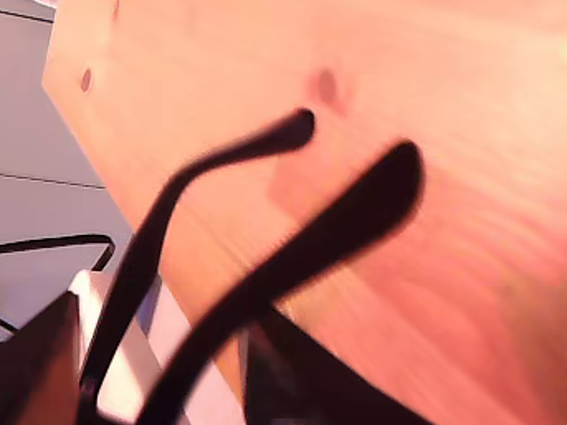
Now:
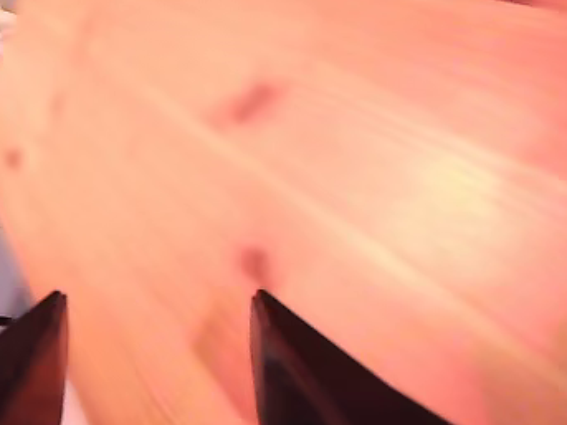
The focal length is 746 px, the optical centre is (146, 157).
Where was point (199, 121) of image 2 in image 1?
out of view
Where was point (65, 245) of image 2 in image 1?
[139, 143]
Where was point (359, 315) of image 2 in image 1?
[439, 93]
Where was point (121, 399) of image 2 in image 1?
[209, 270]
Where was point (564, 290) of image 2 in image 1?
out of view
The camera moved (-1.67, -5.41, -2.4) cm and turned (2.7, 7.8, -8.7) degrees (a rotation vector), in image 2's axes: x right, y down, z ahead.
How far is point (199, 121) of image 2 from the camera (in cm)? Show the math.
Match in image 1: out of view, so can't triangulate
Depth ≈ 41.4 cm
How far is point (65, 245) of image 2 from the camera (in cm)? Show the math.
Match in image 1: (139, 143)
Lens distortion: small
With the camera's turn undone = (139, 143) rotated by (-2.7, -7.8, 8.7) degrees = (37, 169)
Parallax in y = 169 - 245 = -76 px
Pixels from centre = 169 - 157 = 12 px
Depth = (focal length · move down - pixels from centre · move ahead) / parallax = (746 · (-5.41) - 12 · (-2.4)) / (-76) = (-4035.86 - (-28.8)) / (-76) = -4007.06 / (-76) = 52.7 cm
